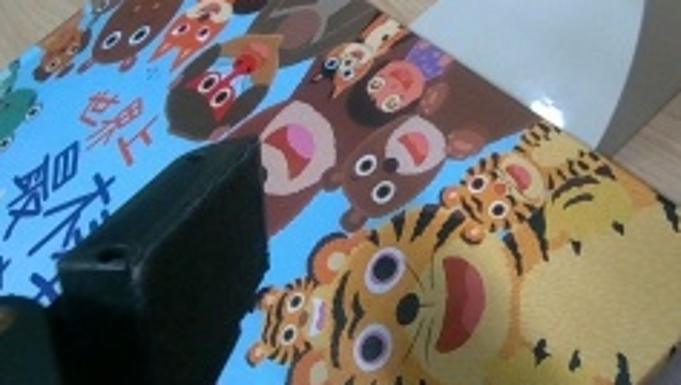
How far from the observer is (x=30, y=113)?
9.85 inches

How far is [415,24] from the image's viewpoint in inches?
7.94

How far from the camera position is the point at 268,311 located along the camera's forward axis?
14.8 centimetres

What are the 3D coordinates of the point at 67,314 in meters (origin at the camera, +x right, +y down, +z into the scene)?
(-0.027, 0.012, 0.070)

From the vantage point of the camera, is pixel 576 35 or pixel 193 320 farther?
pixel 576 35

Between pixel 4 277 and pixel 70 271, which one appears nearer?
pixel 70 271

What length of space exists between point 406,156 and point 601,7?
76mm

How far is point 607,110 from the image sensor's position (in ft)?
0.51

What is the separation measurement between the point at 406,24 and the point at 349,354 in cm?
11.8

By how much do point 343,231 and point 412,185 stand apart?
0.065 feet

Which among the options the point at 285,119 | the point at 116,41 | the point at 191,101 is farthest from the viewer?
the point at 116,41

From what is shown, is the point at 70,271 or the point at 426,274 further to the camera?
the point at 426,274

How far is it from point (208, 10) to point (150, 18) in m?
0.03

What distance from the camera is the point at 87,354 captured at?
7.1 centimetres

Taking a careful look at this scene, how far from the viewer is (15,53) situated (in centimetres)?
30.6

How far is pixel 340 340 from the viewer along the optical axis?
0.13 metres

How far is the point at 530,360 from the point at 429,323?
2.3 cm

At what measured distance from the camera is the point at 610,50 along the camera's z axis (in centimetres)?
16.3

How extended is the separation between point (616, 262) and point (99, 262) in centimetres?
7.6

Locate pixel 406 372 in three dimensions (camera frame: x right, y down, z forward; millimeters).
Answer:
(12, 32, 113)

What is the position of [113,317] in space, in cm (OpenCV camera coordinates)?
(-2.3, 1.3, 6.9)

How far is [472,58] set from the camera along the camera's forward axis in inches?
7.22

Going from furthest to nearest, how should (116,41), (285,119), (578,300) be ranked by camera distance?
(116,41), (285,119), (578,300)
